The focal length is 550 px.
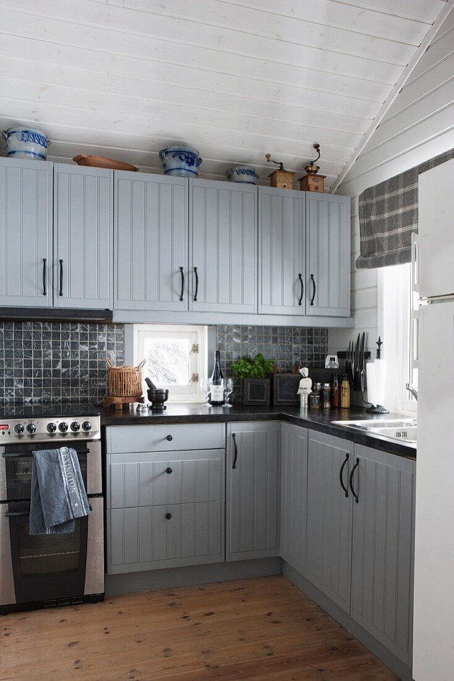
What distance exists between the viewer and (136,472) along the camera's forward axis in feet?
9.60

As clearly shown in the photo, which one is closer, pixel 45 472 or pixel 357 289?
pixel 45 472

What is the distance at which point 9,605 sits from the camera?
2717mm

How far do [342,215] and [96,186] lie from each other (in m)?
1.58

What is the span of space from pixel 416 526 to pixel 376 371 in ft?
5.37

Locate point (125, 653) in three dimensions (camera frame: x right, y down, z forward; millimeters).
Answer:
(-439, 1357, 2377)

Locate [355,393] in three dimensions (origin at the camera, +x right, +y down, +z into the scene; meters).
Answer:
(0.83, 0.34, 3.55)

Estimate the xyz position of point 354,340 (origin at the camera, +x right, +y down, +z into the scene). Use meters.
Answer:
(0.84, 0.00, 3.61)

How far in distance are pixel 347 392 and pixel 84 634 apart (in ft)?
6.49

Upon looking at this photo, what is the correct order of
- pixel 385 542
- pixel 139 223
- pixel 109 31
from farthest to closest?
pixel 139 223 > pixel 109 31 > pixel 385 542

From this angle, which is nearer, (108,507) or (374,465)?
(374,465)

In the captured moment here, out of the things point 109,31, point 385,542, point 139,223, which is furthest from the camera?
point 139,223

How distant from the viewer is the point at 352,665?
2279 millimetres

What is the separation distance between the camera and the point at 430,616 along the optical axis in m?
1.58

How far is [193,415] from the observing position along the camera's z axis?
3.00 meters

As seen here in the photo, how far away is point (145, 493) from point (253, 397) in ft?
3.02

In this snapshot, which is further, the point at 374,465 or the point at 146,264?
the point at 146,264

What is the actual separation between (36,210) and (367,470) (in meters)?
2.15

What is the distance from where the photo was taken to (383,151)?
3.25 meters

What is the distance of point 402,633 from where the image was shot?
206 cm

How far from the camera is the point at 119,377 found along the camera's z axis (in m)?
3.21

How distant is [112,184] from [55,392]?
4.23 feet

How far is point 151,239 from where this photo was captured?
316 cm
